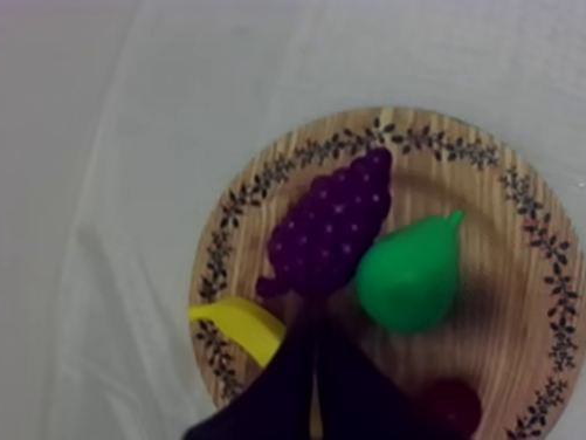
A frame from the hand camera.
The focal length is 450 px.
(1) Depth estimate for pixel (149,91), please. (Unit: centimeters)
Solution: About 43.9 cm from the camera.
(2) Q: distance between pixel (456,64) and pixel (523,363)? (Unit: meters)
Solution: They're about 0.238 m apart.
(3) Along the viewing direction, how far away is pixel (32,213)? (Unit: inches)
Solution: Approximately 16.6 in.
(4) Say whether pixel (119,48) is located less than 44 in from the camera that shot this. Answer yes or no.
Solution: yes
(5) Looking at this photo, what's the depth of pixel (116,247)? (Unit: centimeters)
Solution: It's roughly 45.0 cm from the lens.
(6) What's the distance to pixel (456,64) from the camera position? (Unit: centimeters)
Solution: 32.9 cm.
